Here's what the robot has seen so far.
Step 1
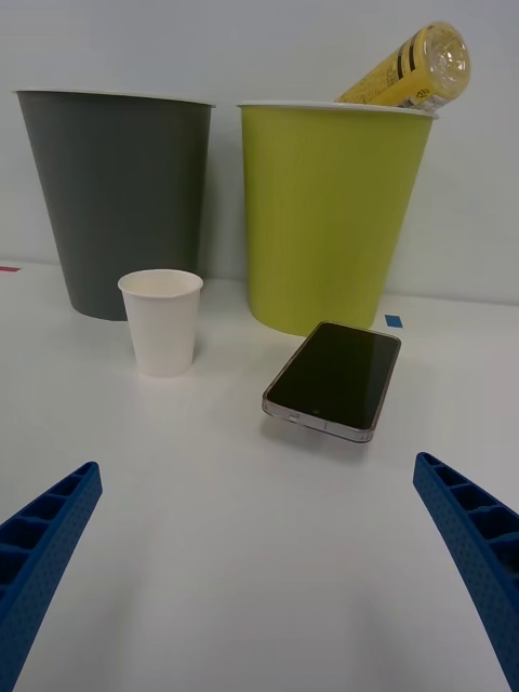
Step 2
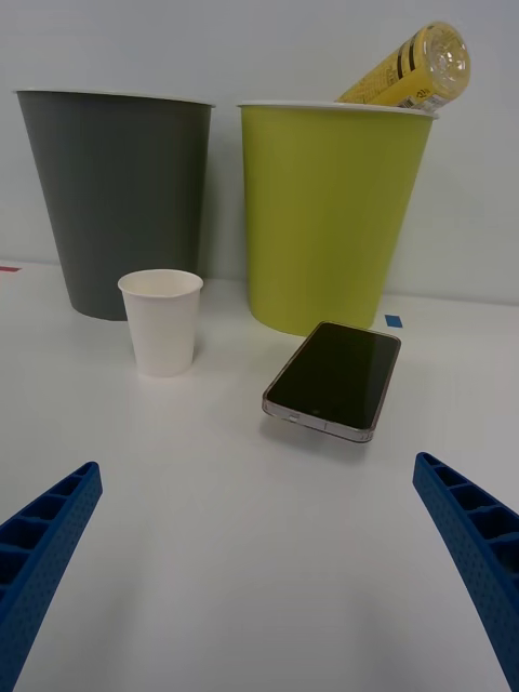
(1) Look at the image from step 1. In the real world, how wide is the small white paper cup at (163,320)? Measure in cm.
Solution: Roughly 6.0 cm.
